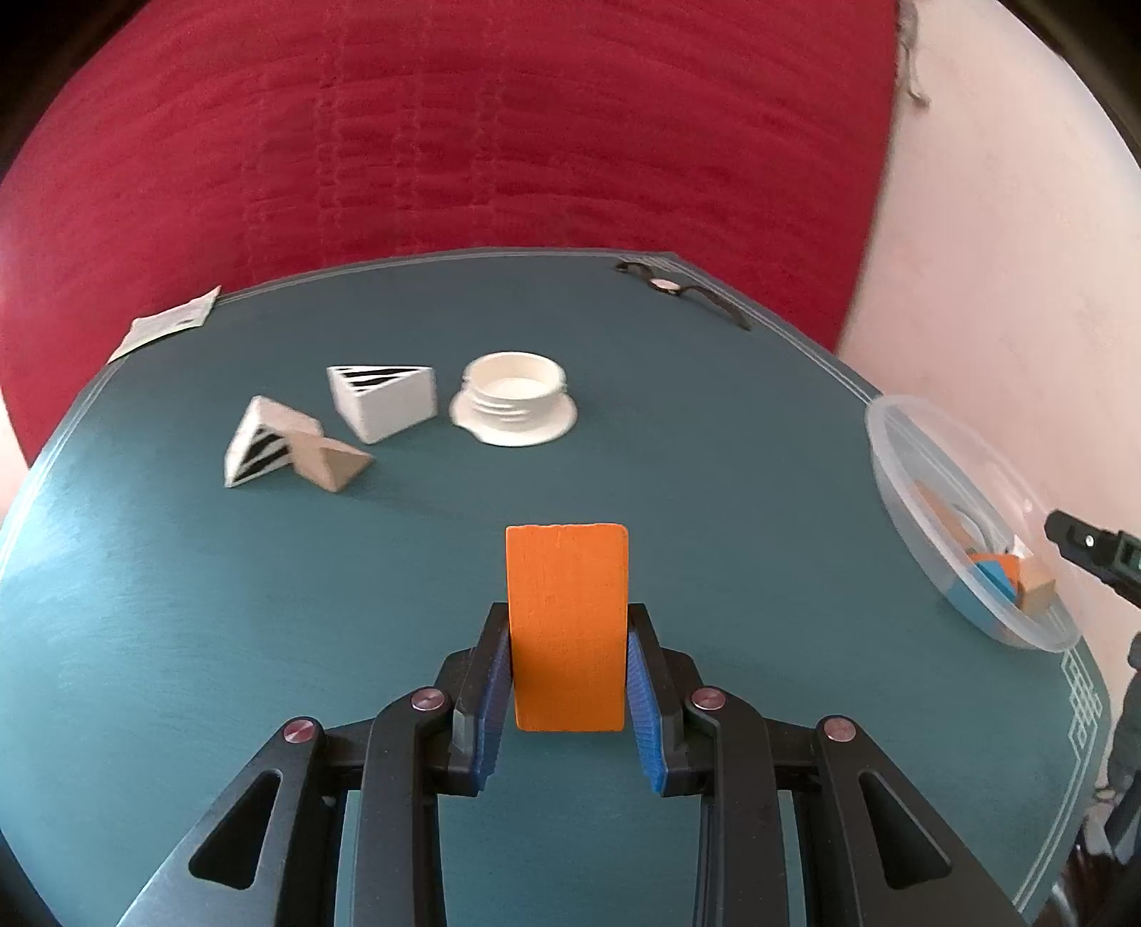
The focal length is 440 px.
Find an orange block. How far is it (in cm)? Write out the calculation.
Position in the image: (568, 574)
Opposite edges: (510, 627), (626, 627)
Span in pixels = 626 - 510 = 116 px
Real span: about 2.9 cm
Depth = focal length * real span / span in pixels = 440 * 2.9 / 116 = 11.0 cm
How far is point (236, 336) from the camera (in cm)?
29.0
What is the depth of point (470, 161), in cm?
41.3
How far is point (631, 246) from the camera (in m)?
0.559
